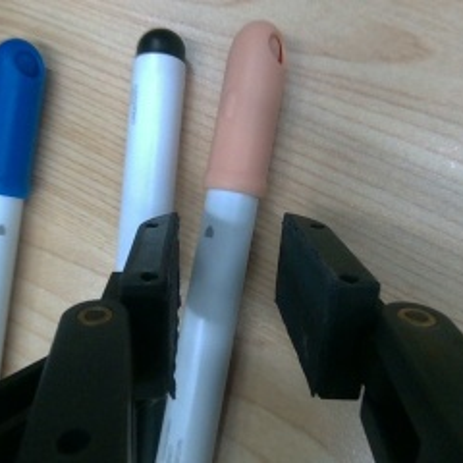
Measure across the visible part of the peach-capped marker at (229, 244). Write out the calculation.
Physical size ≈ 1.3 cm
Edges: (200, 239), (248, 248)
Apparent size = √((248 − 200)² + (248 − 239)²) = 49 px
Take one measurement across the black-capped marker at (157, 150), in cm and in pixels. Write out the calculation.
Physical size ≈ 1.4 cm
Edges: (126, 148), (176, 152)
Apparent size = √((176 − 126)² + (152 − 148)²) = 50 px
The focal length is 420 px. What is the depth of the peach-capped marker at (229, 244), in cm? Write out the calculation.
Depth = focal length × physical size ÷ apparent size = 420 × 1.3 ÷ 49 = 11.1 cm
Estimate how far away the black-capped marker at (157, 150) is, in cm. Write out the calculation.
Depth = focal length × physical size ÷ apparent size = 420 × 1.4 ÷ 50 = 11.8 cm
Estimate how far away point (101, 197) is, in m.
0.131
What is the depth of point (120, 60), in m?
0.132
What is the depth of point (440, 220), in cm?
11.4
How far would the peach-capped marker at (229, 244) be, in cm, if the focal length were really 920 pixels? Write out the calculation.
Depth = focal length × physical size ÷ apparent size = 920 × 1.3 ÷ 49 = 24.4 cm
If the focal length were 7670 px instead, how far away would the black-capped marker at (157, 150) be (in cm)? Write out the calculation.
Depth = focal length × physical size ÷ apparent size = 7670 × 1.4 ÷ 50 = 214.8 cm
